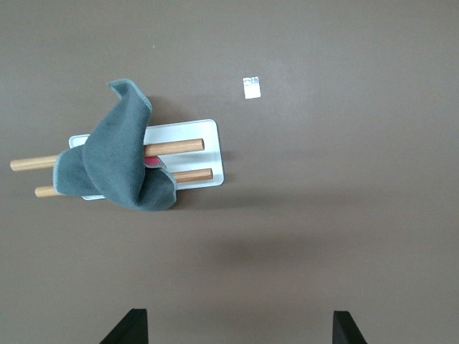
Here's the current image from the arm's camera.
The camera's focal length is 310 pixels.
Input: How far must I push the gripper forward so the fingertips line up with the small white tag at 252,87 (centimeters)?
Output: 34.3cm
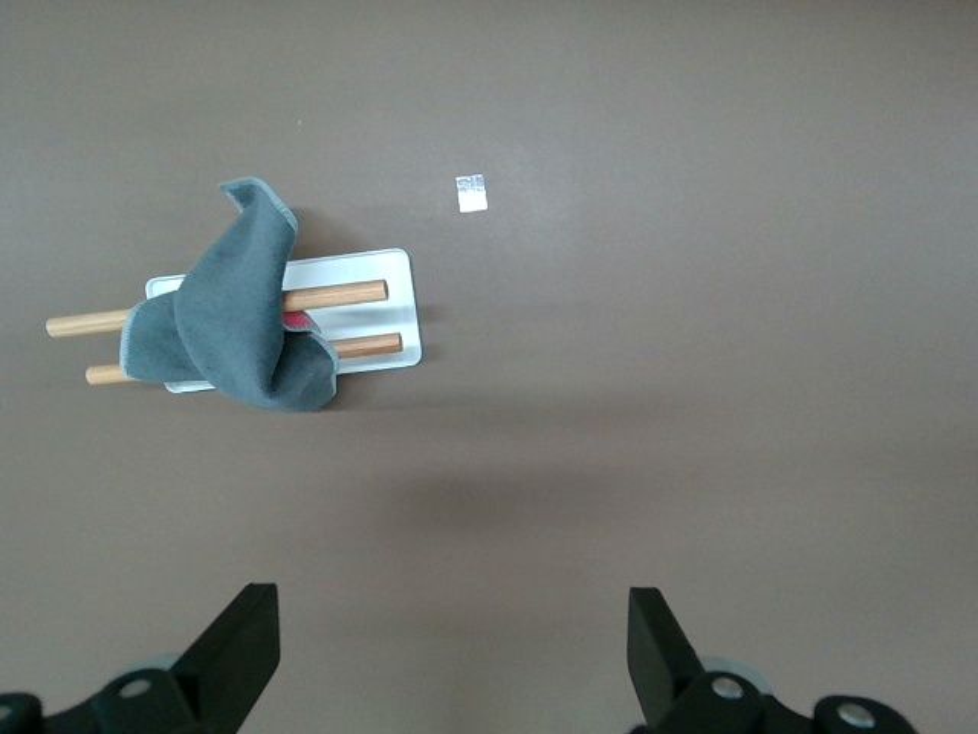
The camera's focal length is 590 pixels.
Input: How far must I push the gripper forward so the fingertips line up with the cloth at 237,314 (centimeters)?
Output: 23.5cm
